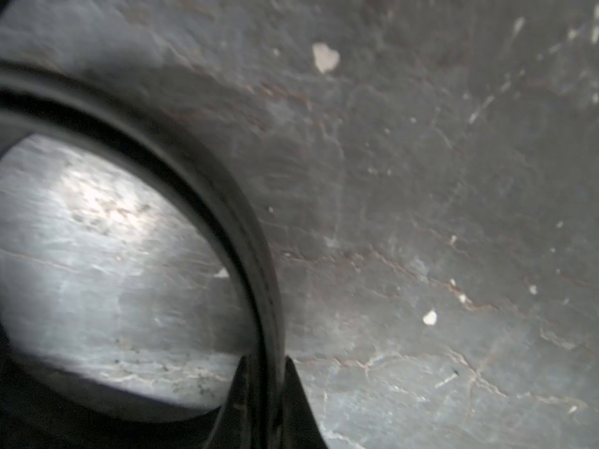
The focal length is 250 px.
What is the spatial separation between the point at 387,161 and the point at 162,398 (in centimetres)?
12.3

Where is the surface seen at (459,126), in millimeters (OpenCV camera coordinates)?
(55, -32, 95)

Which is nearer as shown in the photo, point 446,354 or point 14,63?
point 14,63

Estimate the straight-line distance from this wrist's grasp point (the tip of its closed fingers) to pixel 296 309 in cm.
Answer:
2.2

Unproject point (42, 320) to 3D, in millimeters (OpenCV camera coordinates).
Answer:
(-86, 30, 74)

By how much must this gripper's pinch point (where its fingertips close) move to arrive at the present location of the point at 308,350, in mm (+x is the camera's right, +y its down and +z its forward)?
(14, 0, 16)

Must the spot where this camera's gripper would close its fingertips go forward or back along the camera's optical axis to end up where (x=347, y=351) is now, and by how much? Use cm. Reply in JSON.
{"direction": "forward", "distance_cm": 2.3}

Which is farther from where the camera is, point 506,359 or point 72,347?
point 506,359

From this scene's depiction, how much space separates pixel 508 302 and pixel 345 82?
12.8 cm

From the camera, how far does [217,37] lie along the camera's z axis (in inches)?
2.55

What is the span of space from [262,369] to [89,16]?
0.102 metres

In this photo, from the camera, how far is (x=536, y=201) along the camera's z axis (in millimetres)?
117

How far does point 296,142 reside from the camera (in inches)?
3.15

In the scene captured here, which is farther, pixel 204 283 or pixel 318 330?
pixel 318 330

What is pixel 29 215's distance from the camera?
0.064 m

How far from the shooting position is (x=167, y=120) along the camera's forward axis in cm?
6.7

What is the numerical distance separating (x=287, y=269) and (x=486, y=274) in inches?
3.65

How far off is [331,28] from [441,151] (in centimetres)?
5.4

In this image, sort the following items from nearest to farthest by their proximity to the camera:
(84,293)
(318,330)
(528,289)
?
(84,293)
(318,330)
(528,289)

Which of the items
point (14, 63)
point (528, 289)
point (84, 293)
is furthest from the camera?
point (528, 289)

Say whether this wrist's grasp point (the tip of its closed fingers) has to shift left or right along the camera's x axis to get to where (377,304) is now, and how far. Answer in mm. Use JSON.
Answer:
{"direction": "right", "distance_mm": 43}

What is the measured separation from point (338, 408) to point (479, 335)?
7.9 cm

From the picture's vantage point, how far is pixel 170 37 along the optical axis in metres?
0.062

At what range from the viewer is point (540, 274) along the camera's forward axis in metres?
0.134

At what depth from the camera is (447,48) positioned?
8.4 centimetres

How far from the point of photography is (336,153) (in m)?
0.085

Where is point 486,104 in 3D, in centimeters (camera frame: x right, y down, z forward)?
(6.3, -3.8, 9.5)
